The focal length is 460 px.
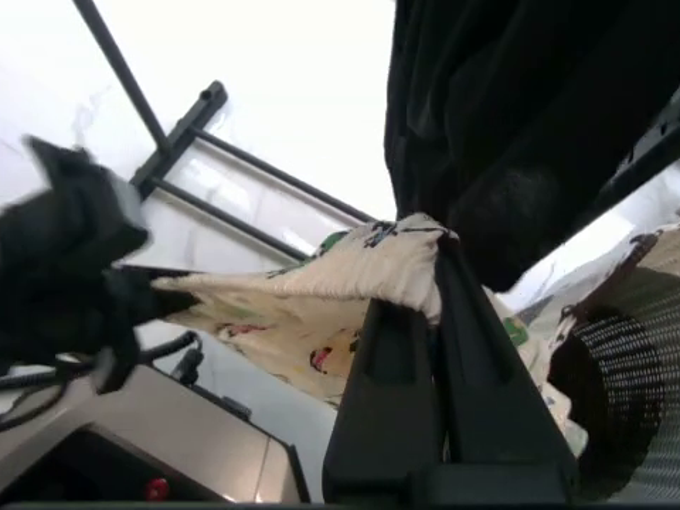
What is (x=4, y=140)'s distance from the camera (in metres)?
0.999

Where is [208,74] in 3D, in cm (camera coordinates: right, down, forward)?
(-29.8, -41.6, 108.6)

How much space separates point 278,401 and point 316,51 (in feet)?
2.660

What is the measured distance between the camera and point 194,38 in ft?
3.666

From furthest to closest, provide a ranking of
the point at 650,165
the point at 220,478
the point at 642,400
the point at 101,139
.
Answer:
the point at 101,139 > the point at 642,400 > the point at 220,478 > the point at 650,165

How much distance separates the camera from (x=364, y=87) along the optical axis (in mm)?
1100

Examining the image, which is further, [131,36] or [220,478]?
[131,36]

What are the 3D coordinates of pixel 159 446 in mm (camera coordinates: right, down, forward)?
(-226, 243, 602)

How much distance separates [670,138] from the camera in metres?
0.356

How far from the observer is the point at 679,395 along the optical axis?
704mm

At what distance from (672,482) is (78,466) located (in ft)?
2.607

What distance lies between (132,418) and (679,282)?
798mm

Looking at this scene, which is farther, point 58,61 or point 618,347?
point 58,61

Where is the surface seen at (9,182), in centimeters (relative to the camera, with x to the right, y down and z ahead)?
(-65.2, -14.5, 96.7)

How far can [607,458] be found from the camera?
29.66 inches

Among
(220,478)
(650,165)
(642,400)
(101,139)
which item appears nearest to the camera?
(650,165)

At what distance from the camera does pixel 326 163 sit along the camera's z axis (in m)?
1.025

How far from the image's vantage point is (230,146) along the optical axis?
3.300 ft

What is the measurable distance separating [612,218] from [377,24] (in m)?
0.751

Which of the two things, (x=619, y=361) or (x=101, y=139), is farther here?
(x=101, y=139)

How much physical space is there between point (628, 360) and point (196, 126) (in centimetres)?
98.6

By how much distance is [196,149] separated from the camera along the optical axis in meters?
1.022

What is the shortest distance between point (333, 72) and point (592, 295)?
85.6 cm
